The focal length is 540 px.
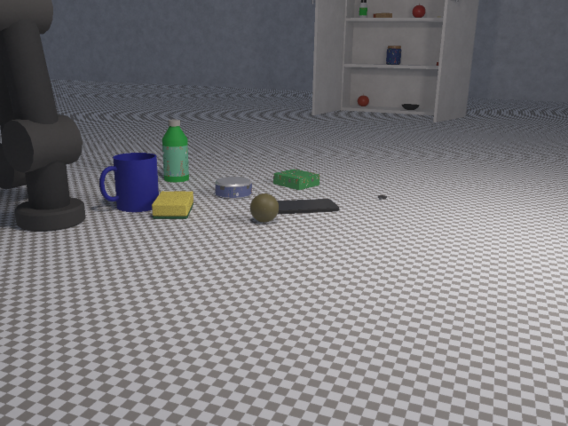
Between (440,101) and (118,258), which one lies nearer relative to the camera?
(118,258)

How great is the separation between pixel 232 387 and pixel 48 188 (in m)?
0.63

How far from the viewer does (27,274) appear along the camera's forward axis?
0.80 metres

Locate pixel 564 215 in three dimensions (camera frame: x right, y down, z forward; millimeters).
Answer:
(593, 5, 1135)

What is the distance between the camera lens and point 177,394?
52.8cm

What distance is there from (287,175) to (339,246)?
1.408 ft

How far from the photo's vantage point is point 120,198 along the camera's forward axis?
43.57 inches

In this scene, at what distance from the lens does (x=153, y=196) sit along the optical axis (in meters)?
1.12

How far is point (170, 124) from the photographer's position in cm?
133.1

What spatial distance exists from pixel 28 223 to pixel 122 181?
19.6cm

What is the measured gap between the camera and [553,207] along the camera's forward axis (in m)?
1.19

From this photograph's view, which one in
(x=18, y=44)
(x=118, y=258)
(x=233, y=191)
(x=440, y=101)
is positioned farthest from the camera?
(x=440, y=101)

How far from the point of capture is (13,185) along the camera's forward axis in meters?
1.12

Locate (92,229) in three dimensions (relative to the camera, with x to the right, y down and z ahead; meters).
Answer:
(-0.357, 0.031, 1.000)

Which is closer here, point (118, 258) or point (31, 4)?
point (118, 258)

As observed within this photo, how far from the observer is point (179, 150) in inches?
52.63

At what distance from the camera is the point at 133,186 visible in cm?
109.1

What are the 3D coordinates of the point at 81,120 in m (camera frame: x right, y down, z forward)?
(-0.932, -0.426, 2.460)

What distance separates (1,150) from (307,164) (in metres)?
0.82

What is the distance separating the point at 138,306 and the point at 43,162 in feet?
1.34

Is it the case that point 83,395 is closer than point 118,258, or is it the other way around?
point 83,395

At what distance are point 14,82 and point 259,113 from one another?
195.6 cm

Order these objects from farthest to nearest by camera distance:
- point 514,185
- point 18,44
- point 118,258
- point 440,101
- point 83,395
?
point 440,101 > point 514,185 > point 18,44 > point 118,258 > point 83,395
